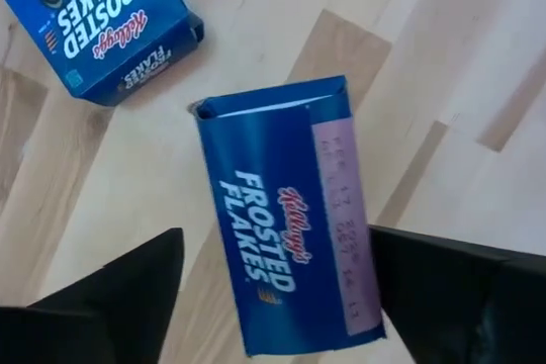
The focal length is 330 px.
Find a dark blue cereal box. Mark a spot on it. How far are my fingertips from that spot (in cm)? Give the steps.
Where the fingertips would meet: pixel (269, 242), depth ≈ 11.0 cm
Dark blue cereal box: pixel (275, 130), depth ≈ 7.7 cm
Ahead = object depth - fingertip depth = 7.7 - 11.0 = -3.3 cm
Right of the fingertips ≈ -0.2 cm
Down from the fingertips ≈ -3.2 cm
Total distance = √(ahead² + right² + down²) = √((-3.3)² + (-0.2)² + (-3.2)²) = 4.6 cm
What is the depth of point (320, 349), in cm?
8.4
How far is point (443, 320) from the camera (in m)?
0.068
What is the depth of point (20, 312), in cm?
4.2
